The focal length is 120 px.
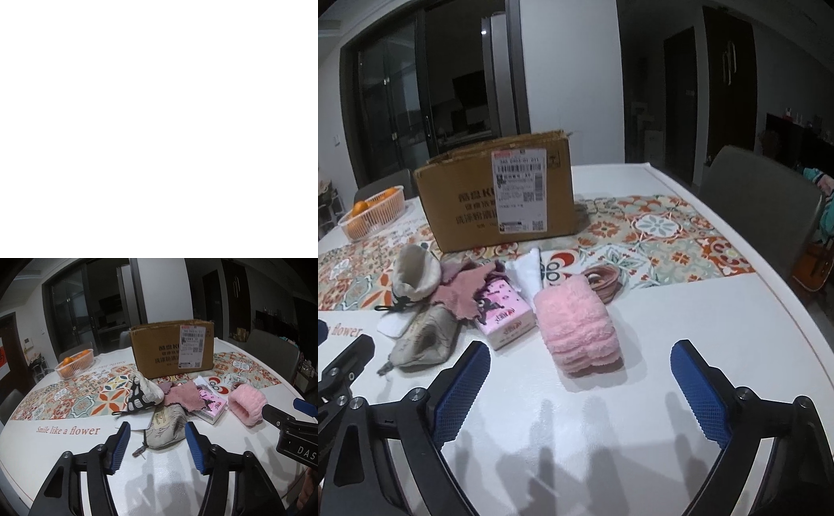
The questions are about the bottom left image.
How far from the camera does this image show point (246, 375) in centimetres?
31.3

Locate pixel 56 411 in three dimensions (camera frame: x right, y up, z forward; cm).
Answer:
(-33.6, -6.1, 30.0)

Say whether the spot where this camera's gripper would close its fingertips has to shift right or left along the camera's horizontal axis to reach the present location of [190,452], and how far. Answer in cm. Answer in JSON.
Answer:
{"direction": "right", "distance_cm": 5.1}

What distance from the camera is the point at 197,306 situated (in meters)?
2.868

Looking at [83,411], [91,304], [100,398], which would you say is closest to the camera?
[83,411]

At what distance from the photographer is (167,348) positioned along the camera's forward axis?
30.5 cm

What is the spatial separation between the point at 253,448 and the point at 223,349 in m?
0.511

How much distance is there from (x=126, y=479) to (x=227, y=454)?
0.150 meters

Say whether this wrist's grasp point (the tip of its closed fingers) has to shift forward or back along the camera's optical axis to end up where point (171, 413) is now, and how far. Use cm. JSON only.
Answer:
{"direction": "forward", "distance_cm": 6.8}

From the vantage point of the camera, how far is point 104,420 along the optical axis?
25.1 centimetres

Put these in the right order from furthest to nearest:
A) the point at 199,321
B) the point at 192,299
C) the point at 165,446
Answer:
1. the point at 192,299
2. the point at 199,321
3. the point at 165,446

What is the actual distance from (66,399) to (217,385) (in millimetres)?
495

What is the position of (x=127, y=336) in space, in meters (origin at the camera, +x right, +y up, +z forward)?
(-0.200, 0.380, 0.739)

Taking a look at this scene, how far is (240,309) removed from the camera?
167.6cm

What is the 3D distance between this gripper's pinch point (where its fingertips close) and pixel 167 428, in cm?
5.6

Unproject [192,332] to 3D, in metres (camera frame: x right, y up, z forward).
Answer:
(0.091, 0.160, 0.281)

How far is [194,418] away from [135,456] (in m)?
0.127

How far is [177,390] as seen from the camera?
0.263 metres

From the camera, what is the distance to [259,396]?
0.161 m

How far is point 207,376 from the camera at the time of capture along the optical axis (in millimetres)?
335

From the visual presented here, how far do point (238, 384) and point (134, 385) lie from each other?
9.82 inches

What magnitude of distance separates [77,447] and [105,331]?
3565mm

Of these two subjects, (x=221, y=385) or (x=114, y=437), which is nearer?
(x=114, y=437)

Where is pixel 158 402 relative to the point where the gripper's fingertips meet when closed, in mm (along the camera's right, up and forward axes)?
(1, 19, 80)

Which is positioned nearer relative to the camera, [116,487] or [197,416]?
[116,487]

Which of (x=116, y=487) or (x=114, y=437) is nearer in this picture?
(x=114, y=437)

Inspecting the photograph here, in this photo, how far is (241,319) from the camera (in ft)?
5.972
